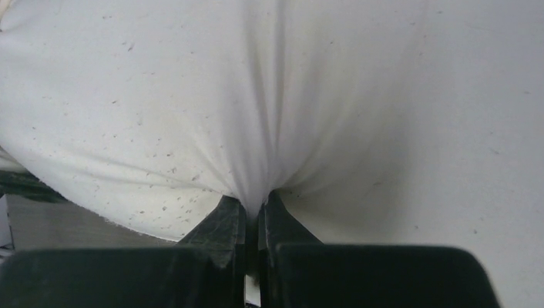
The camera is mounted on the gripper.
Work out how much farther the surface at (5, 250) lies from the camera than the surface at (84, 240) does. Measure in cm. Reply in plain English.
Depth difference is 13.3 centimetres.

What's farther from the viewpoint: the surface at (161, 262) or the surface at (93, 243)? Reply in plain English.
I think the surface at (93, 243).

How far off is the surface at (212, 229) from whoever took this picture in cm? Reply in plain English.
9.0 centimetres from the camera.

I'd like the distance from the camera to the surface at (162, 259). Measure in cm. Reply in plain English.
The depth is 3.3 centimetres.

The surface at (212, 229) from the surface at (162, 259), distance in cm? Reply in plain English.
Approximately 5.8 centimetres.

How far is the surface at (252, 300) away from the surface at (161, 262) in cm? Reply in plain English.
~6.8 centimetres

